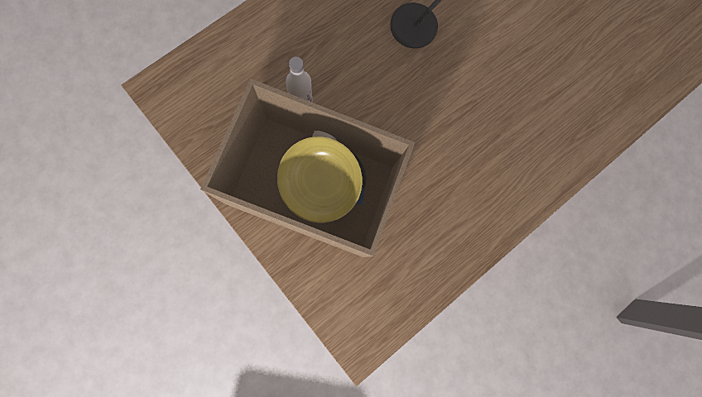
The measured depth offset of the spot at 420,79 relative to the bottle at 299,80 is 211 mm.
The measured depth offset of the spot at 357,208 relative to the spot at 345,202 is 162 mm.
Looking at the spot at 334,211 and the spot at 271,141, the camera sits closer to the spot at 334,211.
